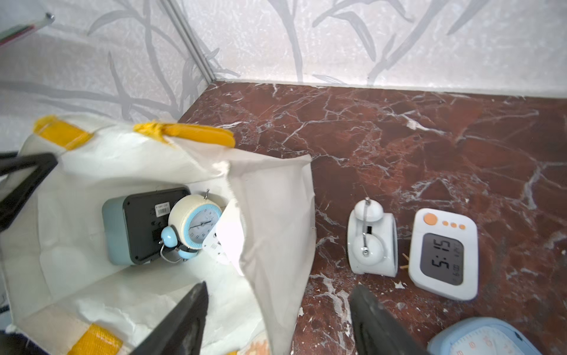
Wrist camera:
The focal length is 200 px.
Measured sideways from the fingers, the position of the blue-grey box clock at (138, 227) is 21 centimeters to the left.
Laterally, the light blue clock at (484, 338) lies away from the gripper tips by 22 centimeters to the right.
The gap between the jaw tips and the white digital clock at (444, 255) is about 26 centimeters.
The gripper's remaining advance to be level with the blue-grey box clock at (138, 227) is 17 centimeters.
Projected onto the approach axis, the distance from the fingertips to the white twin-bell clock at (373, 245) comes to 11 centimeters.
